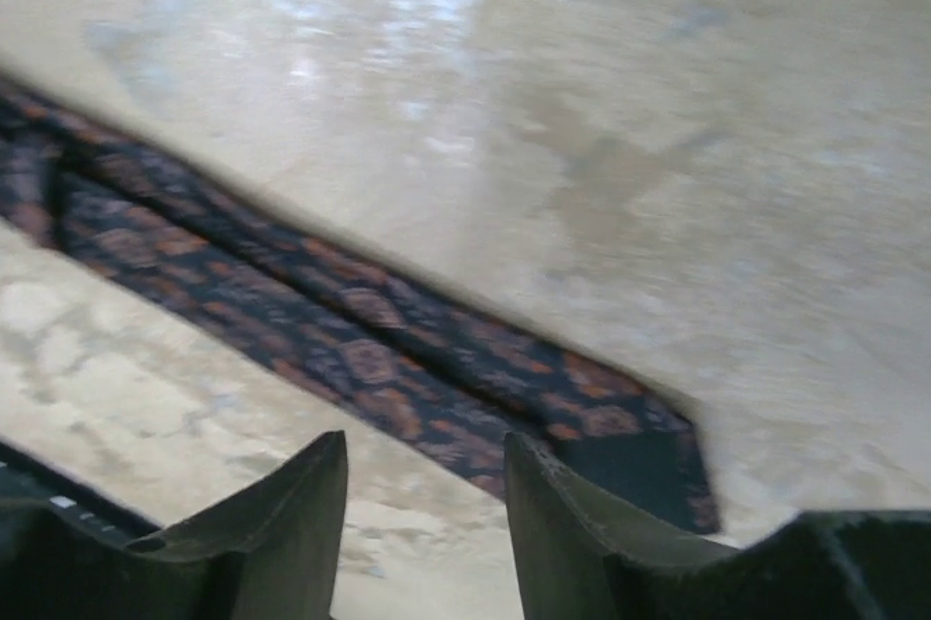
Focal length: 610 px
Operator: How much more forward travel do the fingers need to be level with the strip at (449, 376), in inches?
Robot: 1.9 in
